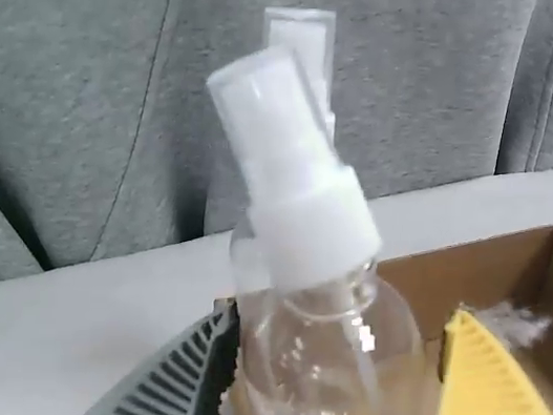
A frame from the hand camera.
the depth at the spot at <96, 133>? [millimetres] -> 259 millimetres
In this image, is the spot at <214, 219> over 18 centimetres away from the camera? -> Yep
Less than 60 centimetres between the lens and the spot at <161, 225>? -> Yep
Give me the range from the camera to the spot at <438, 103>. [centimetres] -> 29.7 centimetres
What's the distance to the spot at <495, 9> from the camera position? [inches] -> 10.8 inches
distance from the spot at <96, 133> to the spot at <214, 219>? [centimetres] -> 9.2 centimetres
